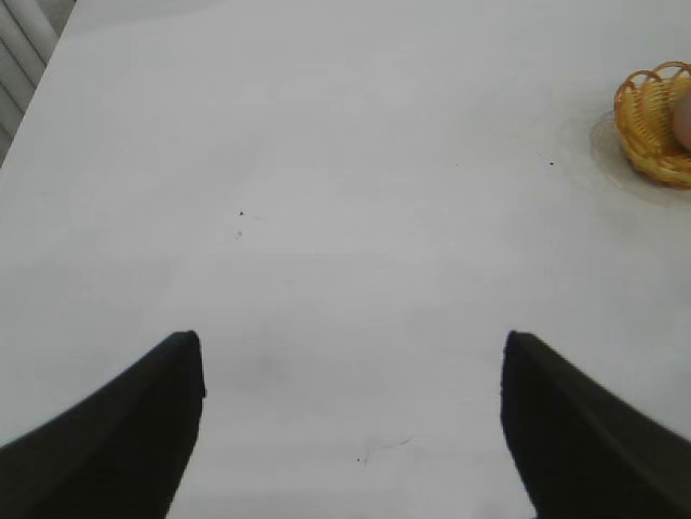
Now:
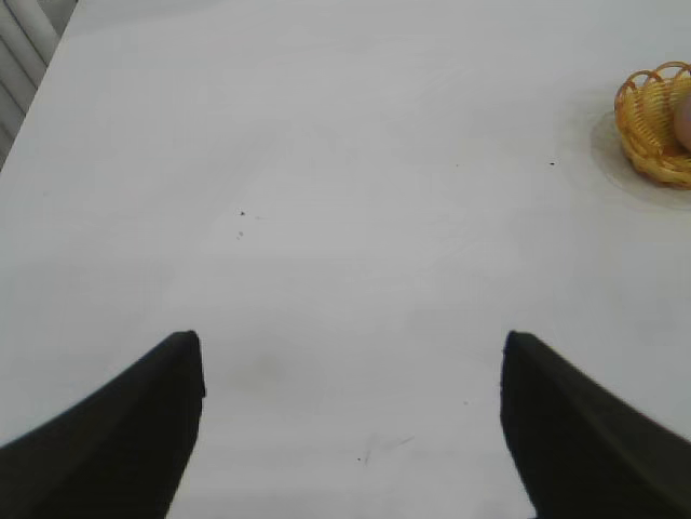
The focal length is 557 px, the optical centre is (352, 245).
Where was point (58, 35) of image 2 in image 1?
[57, 34]
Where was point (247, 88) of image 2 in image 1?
[247, 87]
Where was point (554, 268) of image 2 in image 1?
[554, 268]
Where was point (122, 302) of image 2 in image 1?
[122, 302]
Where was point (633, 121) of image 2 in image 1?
[632, 121]
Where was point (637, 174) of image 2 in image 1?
[636, 174]
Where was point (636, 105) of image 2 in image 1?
[635, 105]
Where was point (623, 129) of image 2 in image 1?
[622, 129]
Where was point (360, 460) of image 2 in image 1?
[360, 459]
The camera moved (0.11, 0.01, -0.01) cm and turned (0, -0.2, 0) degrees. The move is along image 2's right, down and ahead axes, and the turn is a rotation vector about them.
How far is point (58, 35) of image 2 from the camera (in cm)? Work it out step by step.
Same point in image 1: (57, 34)
Lens distortion: small
Corrected for the turn = (57, 34) rotated by (0, 0.2, 0) degrees = (59, 34)
Shift in x = 59 − 58 = 1 px, too small to triangulate
Estimated depth ≈ 65.3 cm
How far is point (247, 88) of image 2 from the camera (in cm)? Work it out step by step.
Same point in image 1: (247, 87)
Lens distortion: small
Corrected for the turn = (247, 87) rotated by (0, 0.2, 0) degrees = (249, 87)
Shift in x = 249 − 247 = 2 px, too small to triangulate
Estimated depth ≈ 52.6 cm
